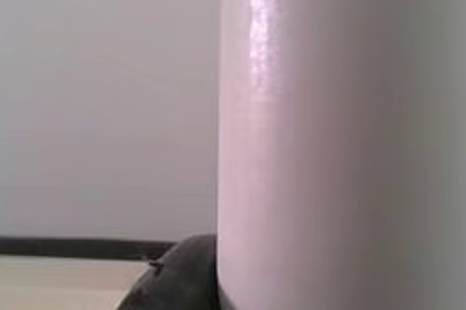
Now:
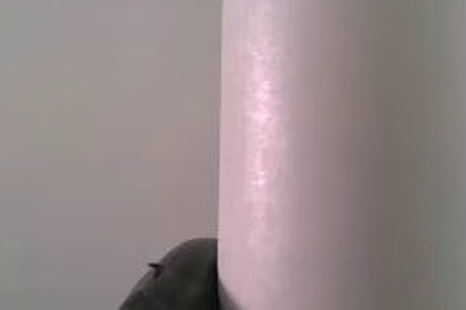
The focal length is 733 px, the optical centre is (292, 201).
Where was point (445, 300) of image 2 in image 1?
moved
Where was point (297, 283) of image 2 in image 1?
moved
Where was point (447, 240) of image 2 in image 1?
moved
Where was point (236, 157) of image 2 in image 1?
moved
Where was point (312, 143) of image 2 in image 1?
moved
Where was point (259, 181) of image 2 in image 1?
moved
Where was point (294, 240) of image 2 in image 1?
moved
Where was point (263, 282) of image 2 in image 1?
moved
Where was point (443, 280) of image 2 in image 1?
moved
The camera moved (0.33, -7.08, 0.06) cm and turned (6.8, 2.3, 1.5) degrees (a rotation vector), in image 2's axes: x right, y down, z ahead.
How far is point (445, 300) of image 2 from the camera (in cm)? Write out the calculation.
In image 1: it moved, so can't triangulate
Depth by eye ≈ 6.6 cm
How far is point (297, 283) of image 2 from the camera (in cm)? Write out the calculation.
In image 1: it moved, so can't triangulate
Depth by eye ≈ 6.8 cm
